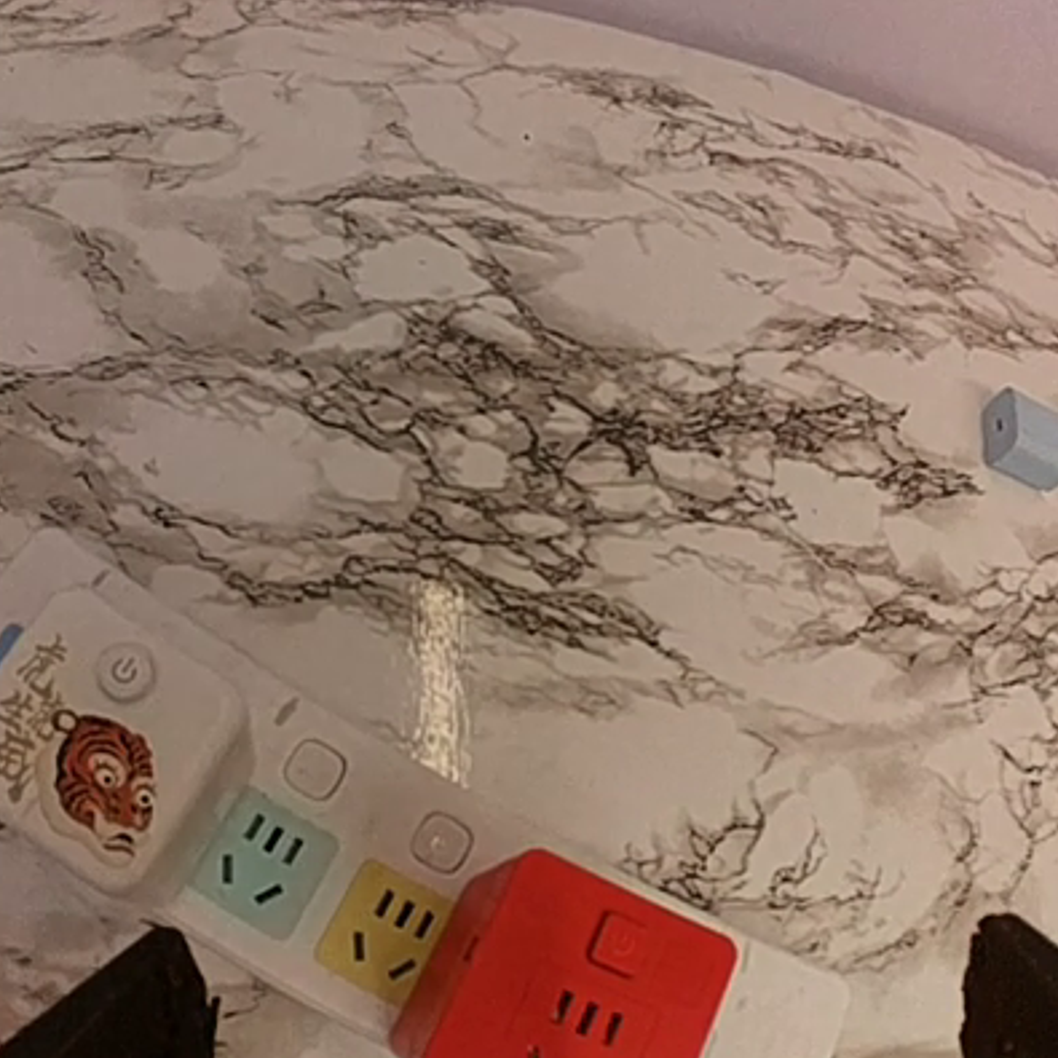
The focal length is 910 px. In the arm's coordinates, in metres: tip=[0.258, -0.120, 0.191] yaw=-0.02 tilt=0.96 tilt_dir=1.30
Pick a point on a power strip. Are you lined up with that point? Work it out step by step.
Power strip: at (97, 719)
Where the gripper would land if lowered straight down: (412, 972)
Gap right in the image ≈ -0.079 m
Gap up in the image ≈ 0.048 m
Image right, in the arm's axes = (cos(yaw), sin(yaw)) = (cos(-0.02), sin(-0.02)) = (1.000, -0.020)
Image up, in the arm's axes = (-sin(yaw), cos(yaw)) = (0.020, 1.000)
Move = gap right * image right + gap up * image up = -0.079 * (1.000, -0.020) + 0.048 * (0.020, 1.000) = (-0.078, 0.050) m
New position = tip + move = (0.258, -0.120) + (-0.078, 0.050) = (0.180, -0.070) m
Distance to move = sqrt((-0.078)^2 + 0.050^2) = 0.093 m
Lined up (within 0.02 m)? 0.093 >= 0.02, so no
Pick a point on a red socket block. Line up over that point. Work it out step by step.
Red socket block: at (569, 995)
Where the gripper would land if lowered straight down: (412, 972)
Gap right in the image ≈ 0.029 m
Gap up in the image ≈ -0.004 m
Image right, in the arm's axes = (cos(yaw), sin(yaw)) = (cos(-0.02), sin(-0.02)) = (1.000, -0.020)
Image up, in the arm's axes = (-sin(yaw), cos(yaw)) = (0.020, 1.000)
Move = gap right * image right + gap up * image up = 0.029 * (1.000, -0.020) + (-0.004) * (0.020, 1.000) = (0.029, -0.005) m
New position = tip + move = (0.258, -0.120) + (0.029, -0.005) = (0.287, -0.125) m
Distance to move = sqrt(0.029^2 + (-0.005)^2) = 0.029 m
Lined up already (within 0.02 m)? 0.029 >= 0.02, so no
